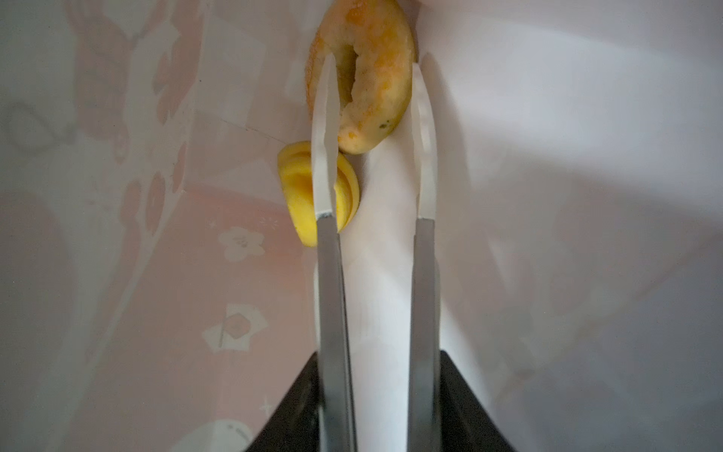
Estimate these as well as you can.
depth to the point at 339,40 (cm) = 15.0
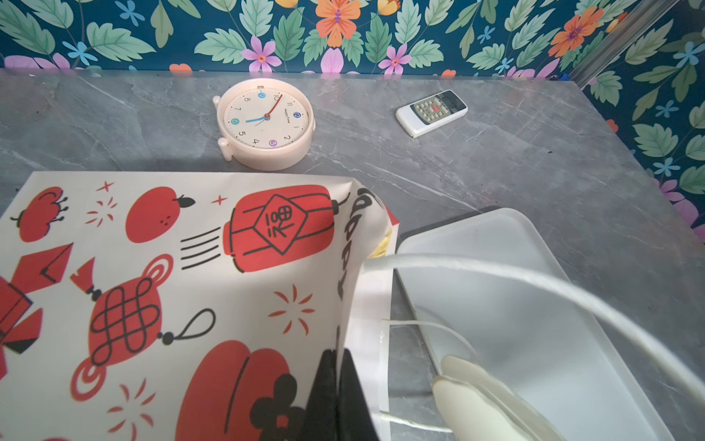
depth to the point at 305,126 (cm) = 33.5
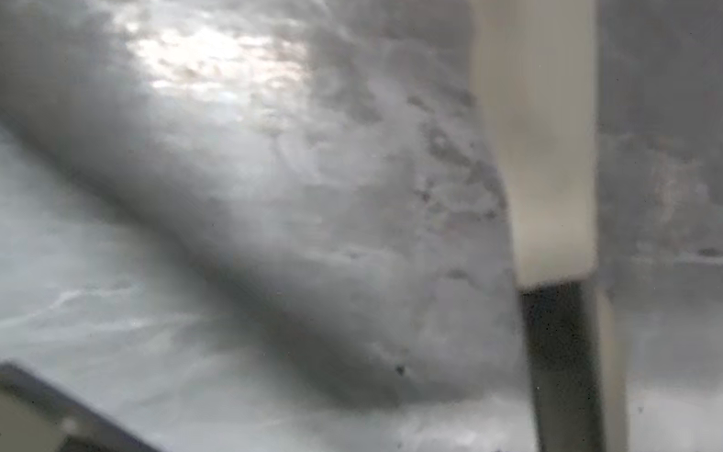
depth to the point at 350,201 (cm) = 9.7
